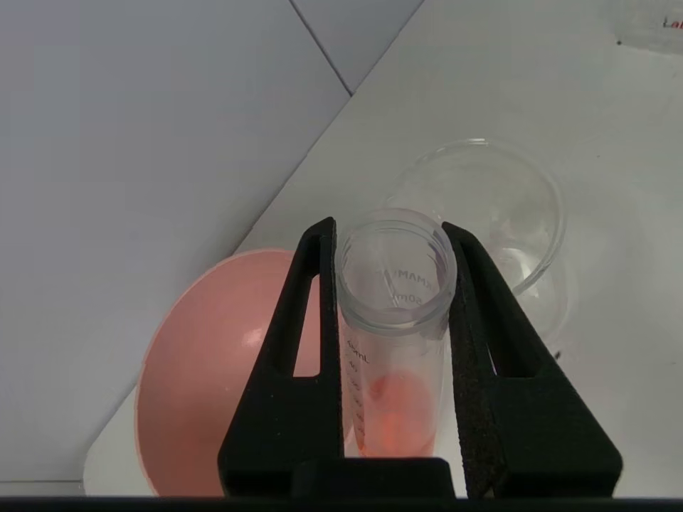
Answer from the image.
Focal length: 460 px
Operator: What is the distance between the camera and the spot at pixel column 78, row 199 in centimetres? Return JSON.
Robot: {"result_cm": 28.3}
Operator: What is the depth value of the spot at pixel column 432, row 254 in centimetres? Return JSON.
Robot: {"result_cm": 11.7}
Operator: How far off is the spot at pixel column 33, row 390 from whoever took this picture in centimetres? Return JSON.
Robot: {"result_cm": 31.9}
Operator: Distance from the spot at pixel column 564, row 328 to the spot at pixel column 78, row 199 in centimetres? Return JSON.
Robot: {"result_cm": 29.9}
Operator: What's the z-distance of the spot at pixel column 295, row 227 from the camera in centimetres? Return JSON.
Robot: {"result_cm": 37.2}
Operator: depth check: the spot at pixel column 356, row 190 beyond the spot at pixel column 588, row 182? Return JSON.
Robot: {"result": true}
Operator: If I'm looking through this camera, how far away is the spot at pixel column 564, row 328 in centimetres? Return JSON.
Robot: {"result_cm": 25.7}
